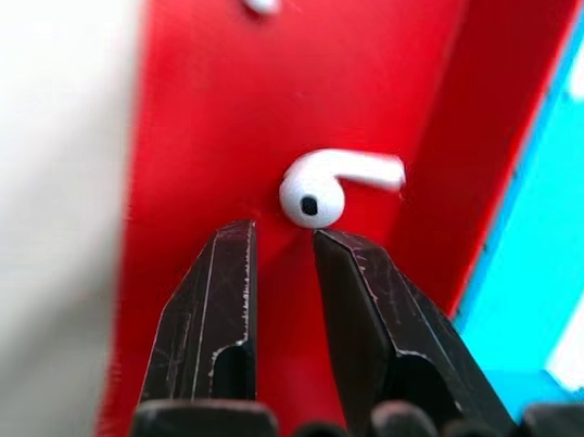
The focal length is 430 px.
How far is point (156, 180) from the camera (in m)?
0.097
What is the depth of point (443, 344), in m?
0.063
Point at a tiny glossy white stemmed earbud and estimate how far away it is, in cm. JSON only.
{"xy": [312, 196], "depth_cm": 9.8}
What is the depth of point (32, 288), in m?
0.100
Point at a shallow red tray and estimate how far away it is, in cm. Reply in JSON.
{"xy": [418, 56], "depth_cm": 9.8}
